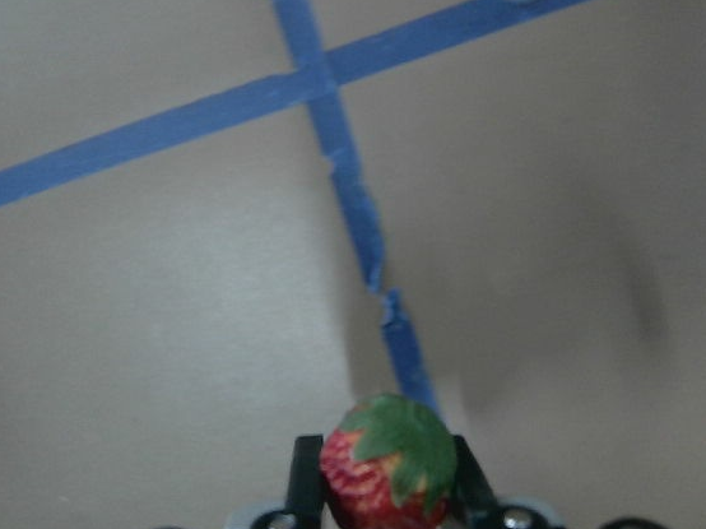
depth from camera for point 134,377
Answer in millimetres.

188 mm

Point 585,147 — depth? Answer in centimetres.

16.0 cm

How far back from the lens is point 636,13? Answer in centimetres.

15.2 cm

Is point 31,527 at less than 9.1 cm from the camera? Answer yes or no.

no

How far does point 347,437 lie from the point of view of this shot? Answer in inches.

5.4 in

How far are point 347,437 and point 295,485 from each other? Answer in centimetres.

1.6 cm

